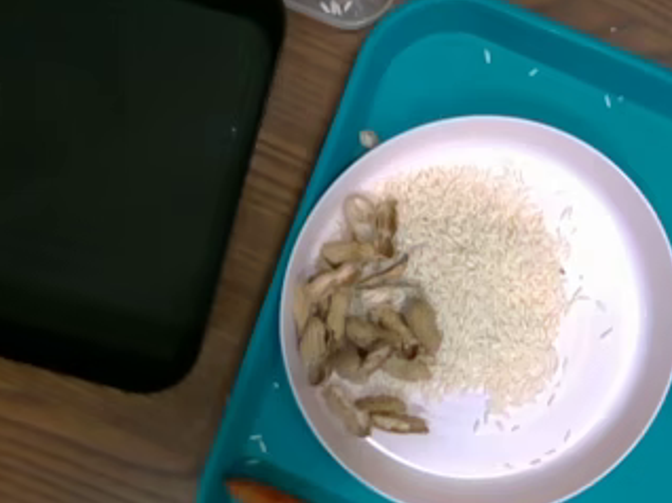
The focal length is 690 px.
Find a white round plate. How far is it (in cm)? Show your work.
Position in the image: (493, 470)
Opposite edges: (300, 408), (659, 228)
Size in the image = sqrt((659 - 300)^2 + (408 - 228)^2) = 402 px
True size: about 18.7 cm
Depth = focal length * true size / size in the image = 690 * 18.7 / 402 = 32.1 cm
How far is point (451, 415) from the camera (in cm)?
33.6
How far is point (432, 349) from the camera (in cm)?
32.0
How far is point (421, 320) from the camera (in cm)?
31.5
